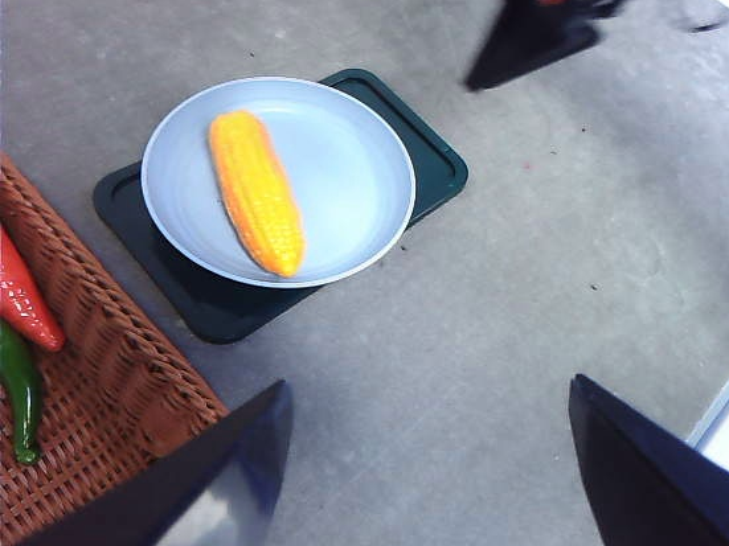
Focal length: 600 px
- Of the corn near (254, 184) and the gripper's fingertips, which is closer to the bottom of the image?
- The gripper's fingertips
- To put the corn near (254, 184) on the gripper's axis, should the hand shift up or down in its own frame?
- Down
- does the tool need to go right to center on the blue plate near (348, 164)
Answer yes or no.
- No
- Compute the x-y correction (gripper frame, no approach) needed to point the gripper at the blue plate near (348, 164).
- Left 7.4 cm, down 4.1 cm
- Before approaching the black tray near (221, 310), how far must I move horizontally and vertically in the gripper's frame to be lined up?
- Left 14.9 cm, down 11.6 cm
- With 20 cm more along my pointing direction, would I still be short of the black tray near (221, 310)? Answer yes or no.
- Yes
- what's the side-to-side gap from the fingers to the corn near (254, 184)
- Left 13.4 cm
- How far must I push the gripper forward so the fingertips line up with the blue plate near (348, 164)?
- Approx. 40.7 cm
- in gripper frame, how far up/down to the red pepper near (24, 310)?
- Down 8.8 cm
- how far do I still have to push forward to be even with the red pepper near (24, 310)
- Approx. 21.9 cm
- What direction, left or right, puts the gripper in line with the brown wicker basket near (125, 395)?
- Left
